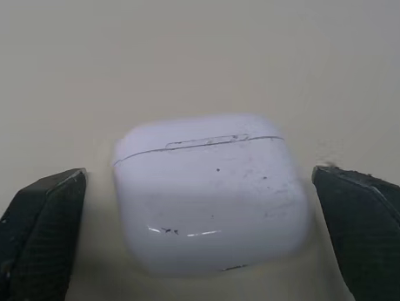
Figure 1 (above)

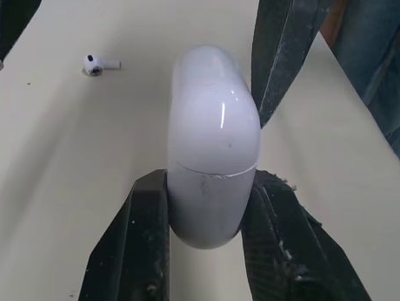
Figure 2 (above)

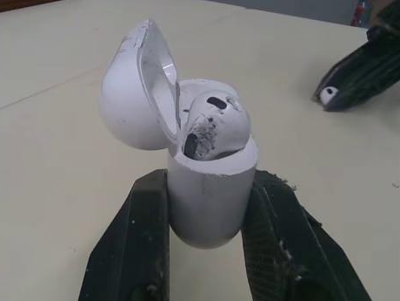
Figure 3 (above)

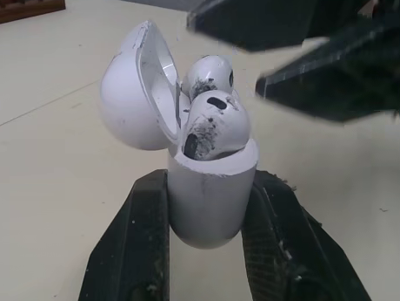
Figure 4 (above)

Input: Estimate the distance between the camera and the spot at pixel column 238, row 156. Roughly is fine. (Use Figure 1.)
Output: 9 cm
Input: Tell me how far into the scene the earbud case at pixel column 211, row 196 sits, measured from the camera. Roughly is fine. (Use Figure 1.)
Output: 8 cm
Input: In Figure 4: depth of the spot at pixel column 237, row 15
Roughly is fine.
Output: 12 cm
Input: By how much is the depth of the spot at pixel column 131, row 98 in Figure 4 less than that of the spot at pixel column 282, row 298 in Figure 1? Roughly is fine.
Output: 2 cm
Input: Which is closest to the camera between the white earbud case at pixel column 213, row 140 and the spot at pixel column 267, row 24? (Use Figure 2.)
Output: the white earbud case at pixel column 213, row 140
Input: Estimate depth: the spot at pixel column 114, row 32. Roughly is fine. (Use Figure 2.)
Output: 30 cm
